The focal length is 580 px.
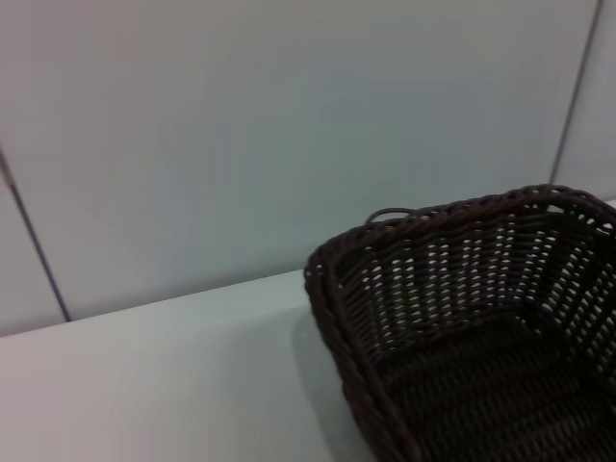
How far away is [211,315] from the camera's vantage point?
1.437 ft

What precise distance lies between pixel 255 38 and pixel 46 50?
115 millimetres

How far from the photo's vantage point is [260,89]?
1.211ft

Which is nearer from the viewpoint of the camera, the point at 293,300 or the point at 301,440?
the point at 301,440

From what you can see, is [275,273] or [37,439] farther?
[275,273]

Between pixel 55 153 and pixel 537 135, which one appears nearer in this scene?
pixel 55 153

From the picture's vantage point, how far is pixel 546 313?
0.408 m

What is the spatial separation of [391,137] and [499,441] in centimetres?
21.1

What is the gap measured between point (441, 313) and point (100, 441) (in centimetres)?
23.3

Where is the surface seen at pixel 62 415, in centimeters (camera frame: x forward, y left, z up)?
(37.6, 15.2, -11.6)

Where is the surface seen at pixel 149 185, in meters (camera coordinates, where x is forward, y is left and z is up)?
(0.388, 0.100, 0.032)

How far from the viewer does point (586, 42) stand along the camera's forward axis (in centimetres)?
42.3

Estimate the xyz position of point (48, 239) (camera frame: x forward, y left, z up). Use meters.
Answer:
(0.390, 0.167, -0.004)

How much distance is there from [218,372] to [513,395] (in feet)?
0.621

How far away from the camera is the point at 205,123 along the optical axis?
372 millimetres

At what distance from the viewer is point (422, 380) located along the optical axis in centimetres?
37.8

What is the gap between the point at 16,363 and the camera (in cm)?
41.2

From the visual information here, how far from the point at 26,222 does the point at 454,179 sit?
310mm

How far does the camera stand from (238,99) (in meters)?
0.369

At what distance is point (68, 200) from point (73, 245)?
3.8cm

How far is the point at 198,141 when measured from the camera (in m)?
0.378
